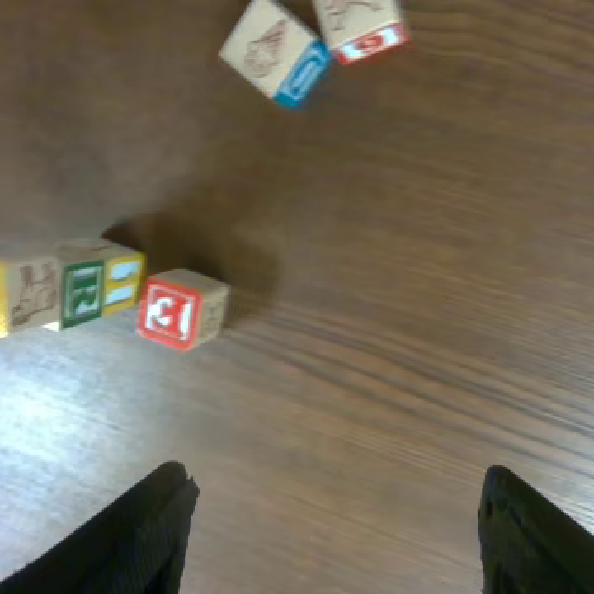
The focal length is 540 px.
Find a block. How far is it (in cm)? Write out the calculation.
Pixel: (183, 296)
Opposite edges: (142, 300), (222, 320)
Size in the image = sqrt((222 - 142)^2 + (320 - 300)^2) = 82 px
Physical size ≈ 4.0 cm
Distance = focal length * physical size / size in the image = 540 * 4.0 / 82 = 26.3 cm
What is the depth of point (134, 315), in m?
0.294
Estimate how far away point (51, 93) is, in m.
0.282
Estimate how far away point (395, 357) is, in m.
0.261
